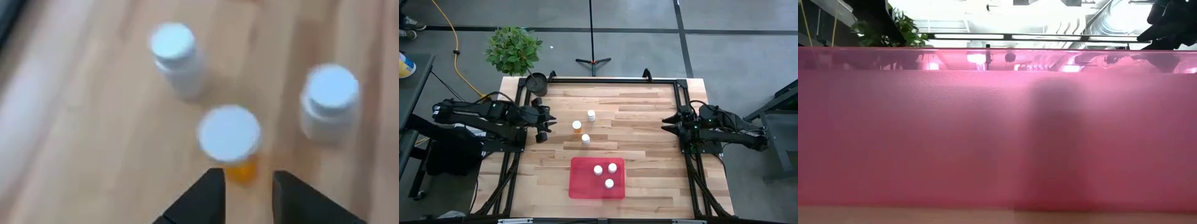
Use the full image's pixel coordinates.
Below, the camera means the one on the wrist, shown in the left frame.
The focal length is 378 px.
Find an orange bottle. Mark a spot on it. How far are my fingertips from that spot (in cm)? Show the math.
Where the fingertips would meet: at (254, 190), depth ≈ 11.0 cm
Orange bottle: at (230, 140), depth ≈ 27.2 cm
Forward = object depth - fingertip depth = 27.2 - 11.0 = 16.2 cm
Right of the fingertips ≈ -0.2 cm
Down from the fingertips ≈ -0.8 cm
Straight-line distance = √(forward² + right² + down²) = √(16.2² + (-0.2)² + (-0.8)²) = 16.2 cm
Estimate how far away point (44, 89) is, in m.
0.40
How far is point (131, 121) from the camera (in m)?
0.37
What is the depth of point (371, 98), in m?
0.34
